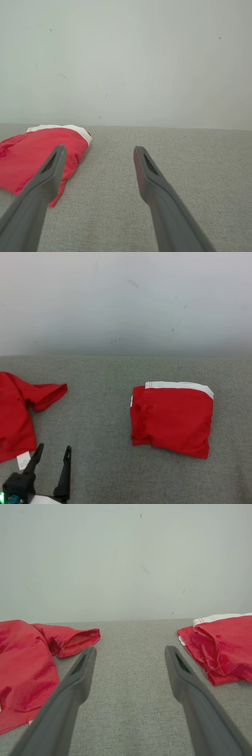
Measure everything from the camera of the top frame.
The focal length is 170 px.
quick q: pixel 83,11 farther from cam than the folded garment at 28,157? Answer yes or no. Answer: yes
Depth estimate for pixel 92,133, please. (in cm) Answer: 41.2 cm
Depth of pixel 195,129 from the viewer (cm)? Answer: 46.2 cm
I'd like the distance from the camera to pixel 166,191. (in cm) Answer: 7.7 cm
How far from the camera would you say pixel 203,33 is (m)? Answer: 0.582 m
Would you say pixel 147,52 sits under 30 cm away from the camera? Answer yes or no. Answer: no
